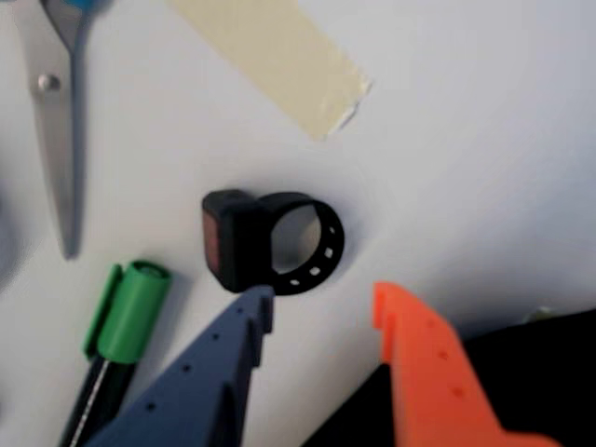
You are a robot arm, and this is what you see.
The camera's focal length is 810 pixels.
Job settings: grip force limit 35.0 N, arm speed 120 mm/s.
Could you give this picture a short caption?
Gripper above a cluttered white tabletop

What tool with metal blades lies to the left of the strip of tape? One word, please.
Scissors

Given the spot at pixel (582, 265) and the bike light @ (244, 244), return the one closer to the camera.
the bike light @ (244, 244)

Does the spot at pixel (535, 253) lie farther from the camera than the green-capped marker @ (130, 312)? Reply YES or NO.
YES

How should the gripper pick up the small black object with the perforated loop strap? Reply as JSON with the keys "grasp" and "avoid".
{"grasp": "close the fingers on the solid block-shaped body", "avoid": "pulling or snagging the flexible strap"}

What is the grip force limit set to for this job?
35.0 N

